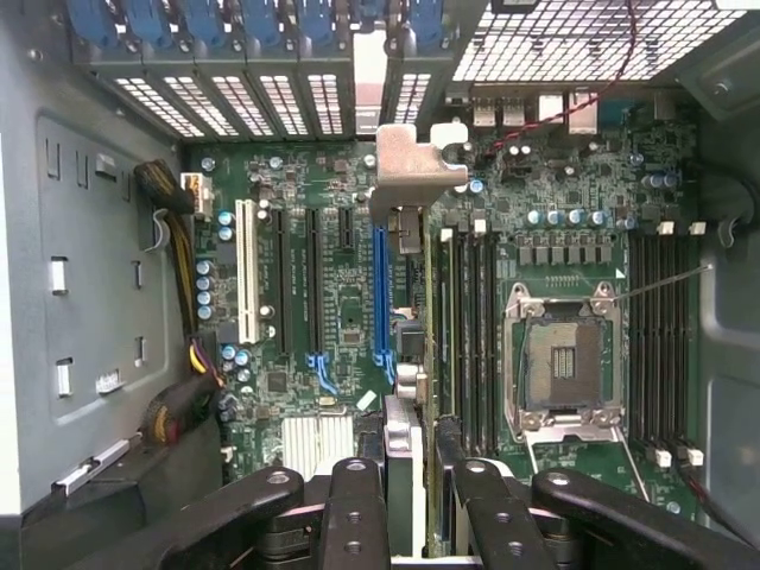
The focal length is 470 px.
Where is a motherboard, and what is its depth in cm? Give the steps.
Position in the image: (565, 222)
Edges: (197, 302), (692, 316)
Size in the image = sqrt((692 - 197)**2 + (316 - 302)**2) = 495 px
Real size ~ 31.3 cm
Distance = focal length * real size / size in the image = 470 * 31.3 / 495 = 29.7 cm
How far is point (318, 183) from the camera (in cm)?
29.1
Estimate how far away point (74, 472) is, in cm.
17.7
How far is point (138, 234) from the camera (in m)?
0.235
